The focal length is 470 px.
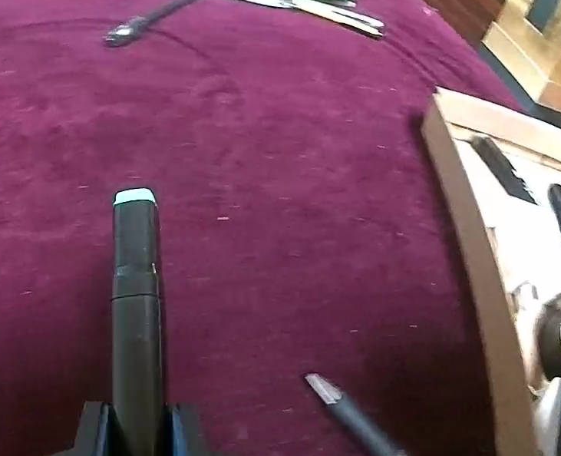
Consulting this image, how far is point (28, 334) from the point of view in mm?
180

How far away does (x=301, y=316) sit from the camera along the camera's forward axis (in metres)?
0.226

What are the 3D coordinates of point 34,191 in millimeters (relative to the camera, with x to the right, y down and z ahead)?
(-129, -22, 228)

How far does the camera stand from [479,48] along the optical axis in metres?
2.171

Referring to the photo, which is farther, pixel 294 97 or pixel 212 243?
pixel 294 97

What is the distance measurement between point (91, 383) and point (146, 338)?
0.083 meters

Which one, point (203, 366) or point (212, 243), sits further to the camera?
point (212, 243)

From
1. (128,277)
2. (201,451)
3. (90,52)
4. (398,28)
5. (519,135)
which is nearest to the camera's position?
(201,451)

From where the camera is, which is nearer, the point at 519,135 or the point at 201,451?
the point at 201,451

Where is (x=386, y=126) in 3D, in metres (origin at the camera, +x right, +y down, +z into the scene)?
(0.083, -0.077, 0.350)

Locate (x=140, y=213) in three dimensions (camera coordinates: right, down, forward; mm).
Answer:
(-41, -5, 134)

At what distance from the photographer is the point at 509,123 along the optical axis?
1.137 feet

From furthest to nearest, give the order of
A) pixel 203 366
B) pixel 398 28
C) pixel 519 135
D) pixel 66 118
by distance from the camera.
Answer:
pixel 398 28, pixel 519 135, pixel 66 118, pixel 203 366

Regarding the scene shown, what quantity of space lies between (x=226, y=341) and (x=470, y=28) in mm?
2727

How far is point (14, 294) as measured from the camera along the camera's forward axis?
0.189 meters

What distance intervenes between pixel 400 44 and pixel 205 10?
0.198m

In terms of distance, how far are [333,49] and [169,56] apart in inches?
5.96

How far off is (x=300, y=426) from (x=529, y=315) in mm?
171

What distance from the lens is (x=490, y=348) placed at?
9.42 inches

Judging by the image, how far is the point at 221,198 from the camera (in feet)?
0.847

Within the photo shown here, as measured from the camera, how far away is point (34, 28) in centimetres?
32.9

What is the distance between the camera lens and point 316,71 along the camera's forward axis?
373 millimetres

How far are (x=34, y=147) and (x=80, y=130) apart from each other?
0.099 ft
